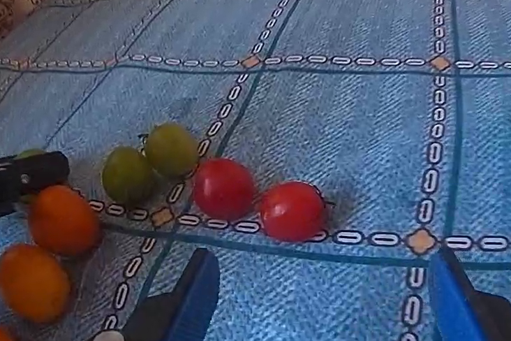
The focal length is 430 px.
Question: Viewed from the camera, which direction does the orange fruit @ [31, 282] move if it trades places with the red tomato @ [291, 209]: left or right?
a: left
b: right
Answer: b: right

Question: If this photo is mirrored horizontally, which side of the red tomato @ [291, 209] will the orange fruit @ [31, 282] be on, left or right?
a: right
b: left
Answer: a: right

